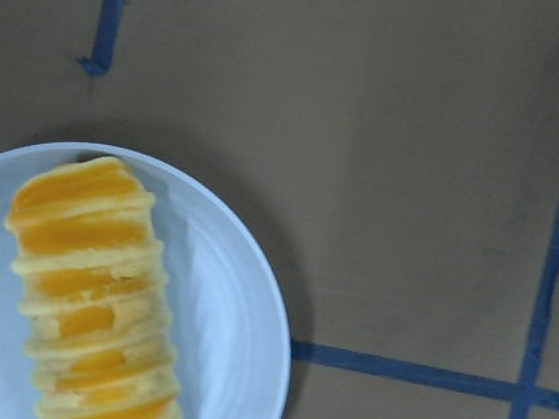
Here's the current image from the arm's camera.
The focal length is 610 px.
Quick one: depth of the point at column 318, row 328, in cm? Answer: Its depth is about 31.1 cm.
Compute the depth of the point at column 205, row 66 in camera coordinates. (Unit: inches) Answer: The camera is 11.8 in from the point at column 205, row 66.
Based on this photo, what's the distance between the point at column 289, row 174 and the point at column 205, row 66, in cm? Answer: Somewhere around 6.7 cm.
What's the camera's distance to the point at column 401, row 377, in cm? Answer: About 31.4 cm from the camera.
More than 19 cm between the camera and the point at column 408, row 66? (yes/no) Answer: Yes.
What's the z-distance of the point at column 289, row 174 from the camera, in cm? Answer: 30.6 cm from the camera.
